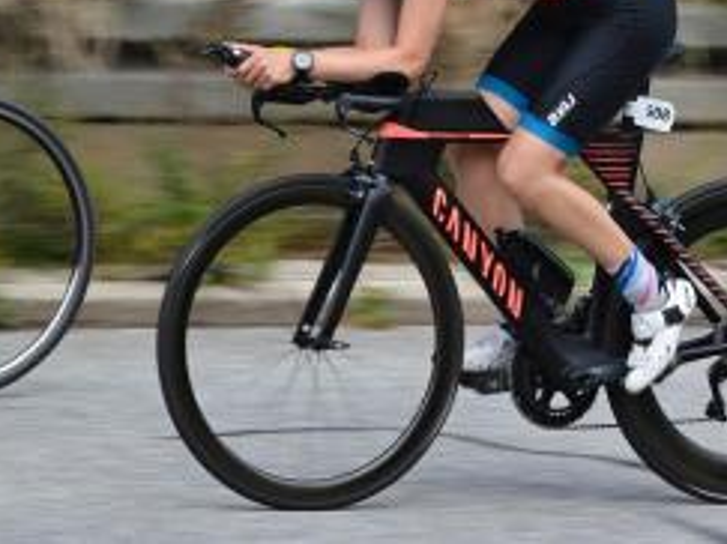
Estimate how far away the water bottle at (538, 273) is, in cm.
1290.6
